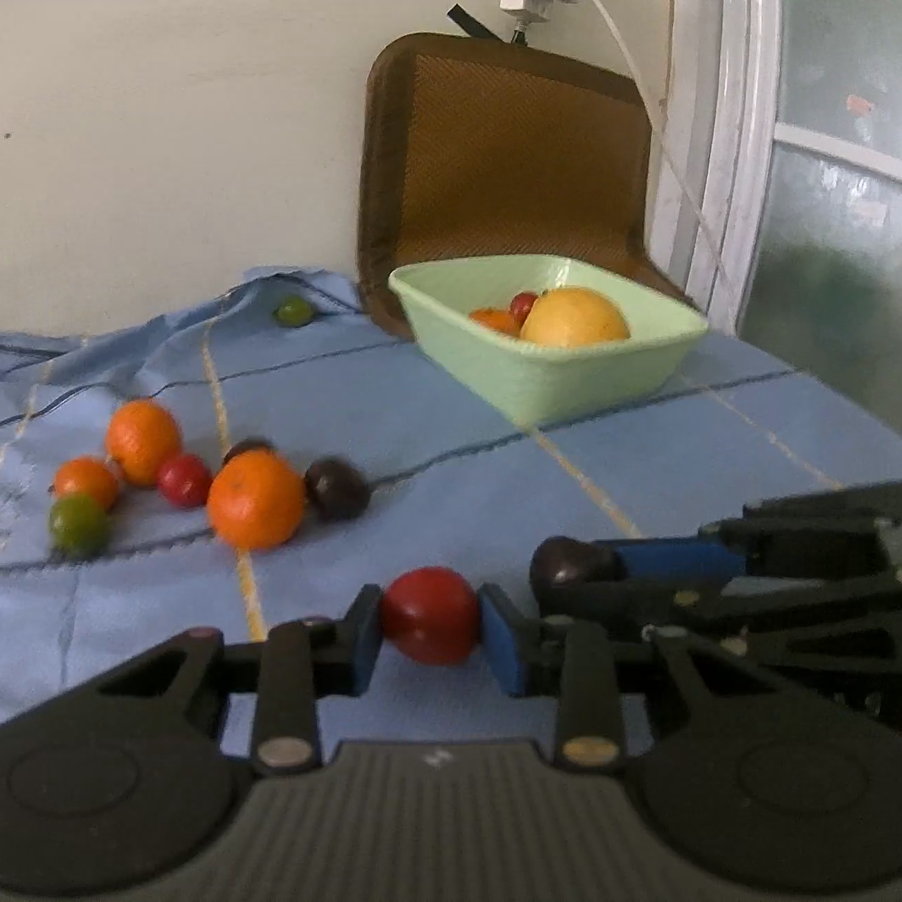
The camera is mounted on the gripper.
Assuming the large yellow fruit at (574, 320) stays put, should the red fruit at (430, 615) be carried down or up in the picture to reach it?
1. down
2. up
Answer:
2
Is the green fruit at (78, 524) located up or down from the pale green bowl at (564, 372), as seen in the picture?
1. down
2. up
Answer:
1
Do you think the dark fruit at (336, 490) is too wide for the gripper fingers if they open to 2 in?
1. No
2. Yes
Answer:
1
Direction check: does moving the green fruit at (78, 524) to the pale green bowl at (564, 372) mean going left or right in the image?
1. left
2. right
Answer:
2
